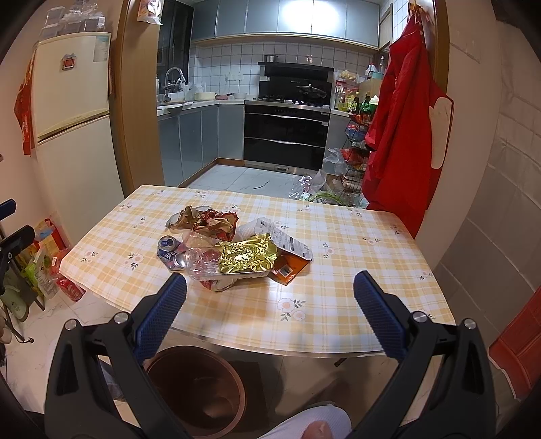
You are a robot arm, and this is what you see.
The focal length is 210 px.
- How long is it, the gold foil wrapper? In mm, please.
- Around 126mm.
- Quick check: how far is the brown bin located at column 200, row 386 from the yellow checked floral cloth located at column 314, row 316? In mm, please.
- Around 461mm.
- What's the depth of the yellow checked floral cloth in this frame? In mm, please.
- Around 412mm.
